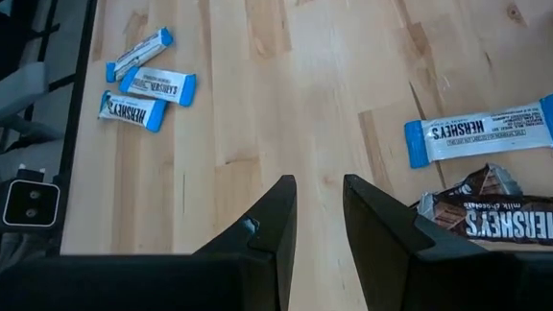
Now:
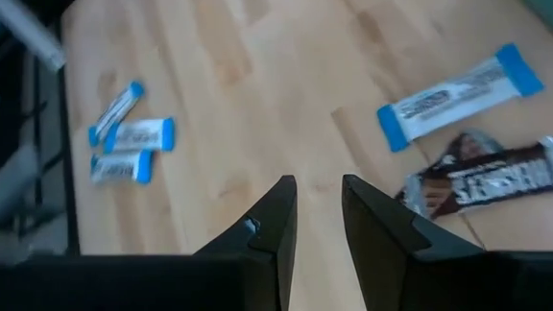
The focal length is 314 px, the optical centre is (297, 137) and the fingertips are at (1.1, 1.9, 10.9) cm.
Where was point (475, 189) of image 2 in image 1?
[487, 224]
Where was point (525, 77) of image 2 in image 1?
out of view
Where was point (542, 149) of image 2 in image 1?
out of view
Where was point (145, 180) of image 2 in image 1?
[154, 129]
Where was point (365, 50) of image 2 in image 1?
[409, 62]
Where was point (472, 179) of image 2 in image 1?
[486, 215]
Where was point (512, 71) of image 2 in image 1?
[551, 120]
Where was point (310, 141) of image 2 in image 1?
[330, 135]
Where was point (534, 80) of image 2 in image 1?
out of view
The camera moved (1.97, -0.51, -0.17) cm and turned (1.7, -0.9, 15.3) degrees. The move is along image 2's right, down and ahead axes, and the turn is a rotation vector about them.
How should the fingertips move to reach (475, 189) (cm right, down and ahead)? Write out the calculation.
Match in image 1: (487, 224)
Lens distortion: small
Without the rotation = (487, 224) rotated by (-1.7, 0.9, -15.3) degrees = (513, 180)
Parallax in x = 513 - 475 = 38 px
Pixels from centre = 513 - 297 = 216 px
Depth = (focal length · move right - pixels from centre · move ahead) / parallax = (314 · 1.97 - 216 · (-0.17)) / 38 = (618.58 - (-36.72)) / 38 = 655.3 / 38 = 17.2 cm
Right of the camera = (x - centre x) · depth / focal length = (475 - 297) · 17.2 / 314 = 9.8 cm
Down from the camera = (y - centre y) · depth / focal length = (189 - 137) · 17.2 / 314 = 2.8 cm
Offset = (right, down, depth) - fingertips = (9.8, 2.8, 17.2) - (1.1, 1.9, 10.9) = (8.7, 0.9, 6.3) cm
Between the fingers? no
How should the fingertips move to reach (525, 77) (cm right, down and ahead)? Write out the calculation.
Match in image 1: out of view, so can't triangulate
Estimated depth ≈ 18.5 cm
Right of the camera ≈ 13.7 cm
Down from the camera ≈ -3.6 cm
Offset = (right, down, depth) - fingertips = (13.7, -3.6, 18.5) - (1.1, 1.9, 10.9) = (12.6, -5.5, 7.6) cm
Between the fingers? no
